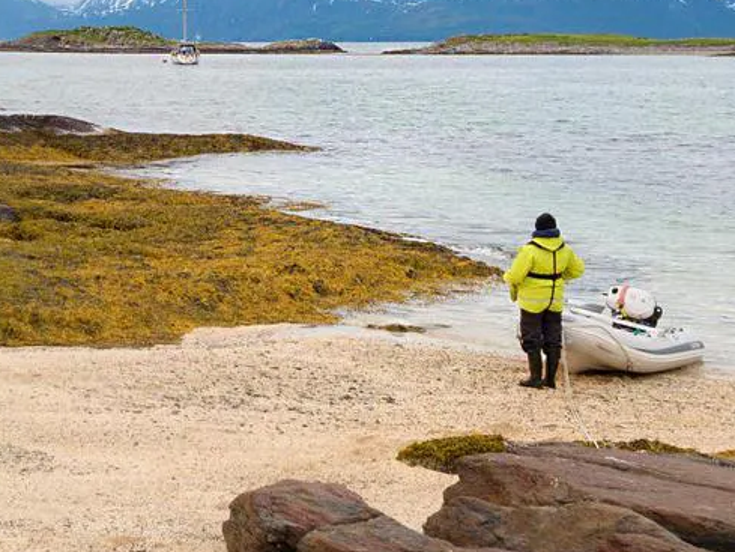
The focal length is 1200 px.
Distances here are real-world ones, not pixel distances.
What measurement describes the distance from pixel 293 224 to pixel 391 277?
6.46 metres

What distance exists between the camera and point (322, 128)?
73.5m

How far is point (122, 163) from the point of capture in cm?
4925

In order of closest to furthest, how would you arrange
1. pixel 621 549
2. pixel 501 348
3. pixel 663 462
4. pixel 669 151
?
pixel 621 549
pixel 663 462
pixel 501 348
pixel 669 151

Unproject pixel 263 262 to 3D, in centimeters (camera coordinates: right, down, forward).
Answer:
(-230, -29, 2661)

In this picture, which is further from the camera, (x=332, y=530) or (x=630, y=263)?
(x=630, y=263)

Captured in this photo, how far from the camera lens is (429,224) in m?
36.7

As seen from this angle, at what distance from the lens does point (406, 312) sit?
23.8 metres

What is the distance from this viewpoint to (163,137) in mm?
56543

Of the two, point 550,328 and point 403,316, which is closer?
point 550,328

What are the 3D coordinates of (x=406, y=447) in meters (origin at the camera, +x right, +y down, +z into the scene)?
(0.40, 1.88, 13.64)

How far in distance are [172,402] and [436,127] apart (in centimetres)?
6174

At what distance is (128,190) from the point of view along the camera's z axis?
37.8m

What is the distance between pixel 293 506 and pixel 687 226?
30.1 metres

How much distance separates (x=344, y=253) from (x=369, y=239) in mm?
2421

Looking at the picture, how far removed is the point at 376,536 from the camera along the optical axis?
9.20 meters

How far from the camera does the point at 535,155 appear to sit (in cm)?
5913

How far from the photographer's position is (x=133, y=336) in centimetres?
2025

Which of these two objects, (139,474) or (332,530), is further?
(139,474)

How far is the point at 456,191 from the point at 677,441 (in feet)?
98.1

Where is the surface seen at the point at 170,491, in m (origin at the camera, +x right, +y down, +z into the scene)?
(-1.98, 2.16, 12.08)

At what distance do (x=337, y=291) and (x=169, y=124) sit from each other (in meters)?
50.8

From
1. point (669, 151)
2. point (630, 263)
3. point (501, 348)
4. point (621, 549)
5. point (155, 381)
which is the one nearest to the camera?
point (621, 549)
